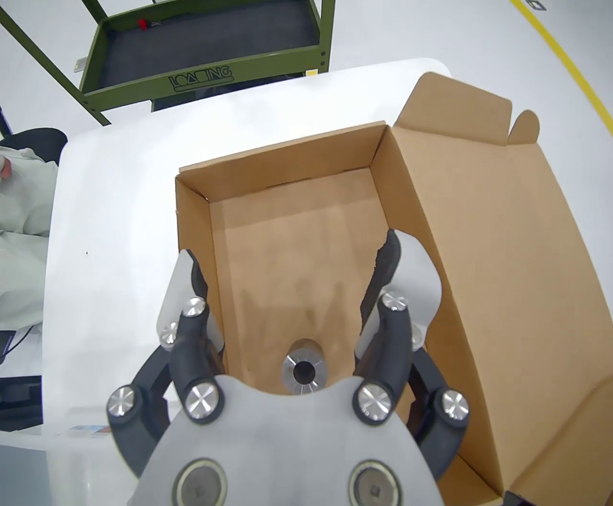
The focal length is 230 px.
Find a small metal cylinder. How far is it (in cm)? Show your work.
Position in the image: (305, 369)
Edges: (281, 370), (325, 362)
Apparent span = √((325 - 281)² + (370 - 362)²) = 45 px
Physical span ≈ 3.6 cm
Distance = focal length · physical span / apparent span = 230 · 3.6 / 45 = 18.4 cm
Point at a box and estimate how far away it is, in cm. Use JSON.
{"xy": [284, 227], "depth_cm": 26.9}
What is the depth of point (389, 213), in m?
0.25
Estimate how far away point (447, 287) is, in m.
0.18
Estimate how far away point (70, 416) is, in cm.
23.7
